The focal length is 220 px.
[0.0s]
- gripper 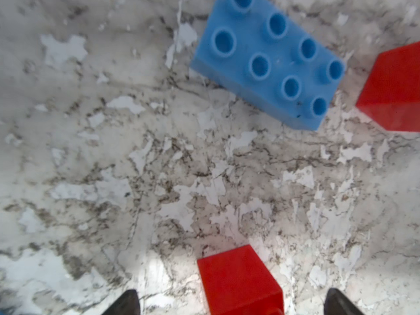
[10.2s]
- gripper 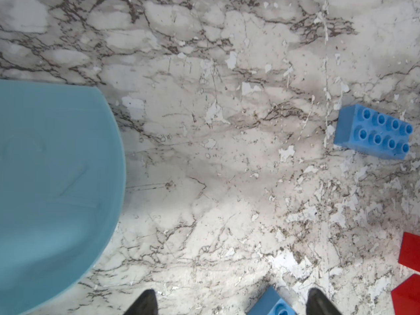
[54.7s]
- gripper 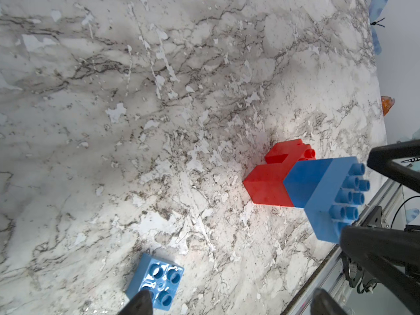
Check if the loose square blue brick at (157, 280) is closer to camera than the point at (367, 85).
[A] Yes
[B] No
[A] Yes
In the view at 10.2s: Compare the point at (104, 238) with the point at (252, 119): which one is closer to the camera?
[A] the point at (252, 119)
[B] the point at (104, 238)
[B] the point at (104, 238)
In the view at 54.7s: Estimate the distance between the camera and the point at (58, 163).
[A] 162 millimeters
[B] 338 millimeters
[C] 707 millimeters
[A] 162 millimeters
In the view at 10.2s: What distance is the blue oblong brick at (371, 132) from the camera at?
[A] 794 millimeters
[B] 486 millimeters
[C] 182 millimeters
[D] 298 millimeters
[C] 182 millimeters
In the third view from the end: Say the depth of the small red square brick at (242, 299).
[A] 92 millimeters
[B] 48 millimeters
[A] 92 millimeters
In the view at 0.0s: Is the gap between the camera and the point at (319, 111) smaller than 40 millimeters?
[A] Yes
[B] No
[B] No
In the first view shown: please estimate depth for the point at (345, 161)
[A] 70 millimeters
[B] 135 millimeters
[B] 135 millimeters
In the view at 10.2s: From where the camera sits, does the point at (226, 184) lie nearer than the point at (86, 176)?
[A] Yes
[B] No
[B] No
